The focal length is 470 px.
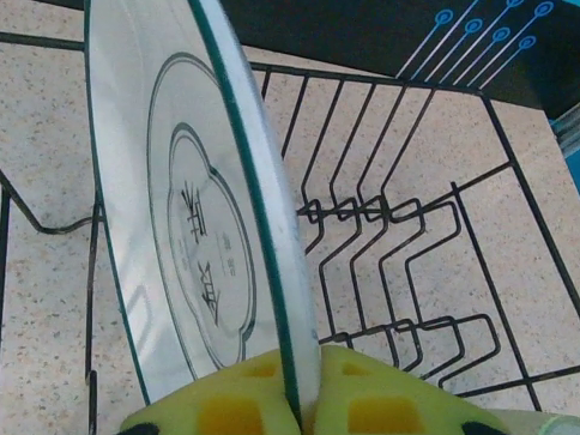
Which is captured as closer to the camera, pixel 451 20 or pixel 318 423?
pixel 318 423

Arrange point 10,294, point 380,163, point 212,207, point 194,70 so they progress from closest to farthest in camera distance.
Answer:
point 194,70 → point 212,207 → point 10,294 → point 380,163

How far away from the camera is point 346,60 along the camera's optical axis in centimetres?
47.8

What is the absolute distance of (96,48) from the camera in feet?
0.590

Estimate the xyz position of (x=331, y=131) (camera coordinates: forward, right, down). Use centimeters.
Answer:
(43.5, 3.9, -8.1)

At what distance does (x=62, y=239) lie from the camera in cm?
30.6

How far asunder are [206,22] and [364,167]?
368mm

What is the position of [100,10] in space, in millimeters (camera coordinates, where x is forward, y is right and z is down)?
(161, -66, -72)

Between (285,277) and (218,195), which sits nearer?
(285,277)

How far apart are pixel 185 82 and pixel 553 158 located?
55.2 cm

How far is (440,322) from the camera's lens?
1.265ft

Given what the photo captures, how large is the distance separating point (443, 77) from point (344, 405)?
20.14 inches

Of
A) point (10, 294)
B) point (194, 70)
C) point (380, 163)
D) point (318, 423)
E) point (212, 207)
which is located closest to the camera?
point (318, 423)

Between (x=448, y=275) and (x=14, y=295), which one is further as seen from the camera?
(x=448, y=275)

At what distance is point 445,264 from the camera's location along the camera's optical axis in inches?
16.43

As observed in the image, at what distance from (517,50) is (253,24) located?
0.285 meters

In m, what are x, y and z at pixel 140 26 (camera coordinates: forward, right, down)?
(0.141, -0.045, -0.058)

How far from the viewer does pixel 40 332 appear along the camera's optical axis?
27.9 cm

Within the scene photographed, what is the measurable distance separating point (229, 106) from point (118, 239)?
7.22 inches

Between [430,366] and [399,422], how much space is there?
32.2cm

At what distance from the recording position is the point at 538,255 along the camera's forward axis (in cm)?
46.8

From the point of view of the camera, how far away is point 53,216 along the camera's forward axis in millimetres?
310

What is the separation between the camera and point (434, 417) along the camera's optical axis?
0.065 meters
